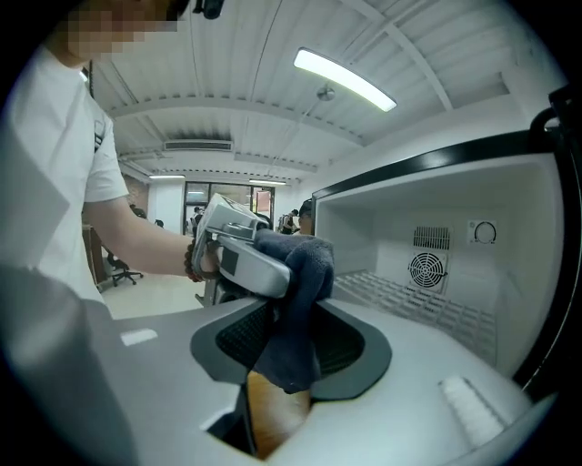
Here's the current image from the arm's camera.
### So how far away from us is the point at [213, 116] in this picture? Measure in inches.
68.9 inches

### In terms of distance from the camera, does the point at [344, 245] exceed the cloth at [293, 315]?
Yes

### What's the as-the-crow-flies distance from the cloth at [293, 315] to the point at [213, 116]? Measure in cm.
293.1 centimeters

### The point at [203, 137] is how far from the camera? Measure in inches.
90.9 inches

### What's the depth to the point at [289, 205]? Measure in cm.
454.3 centimeters

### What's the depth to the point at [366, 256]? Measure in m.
0.388 meters

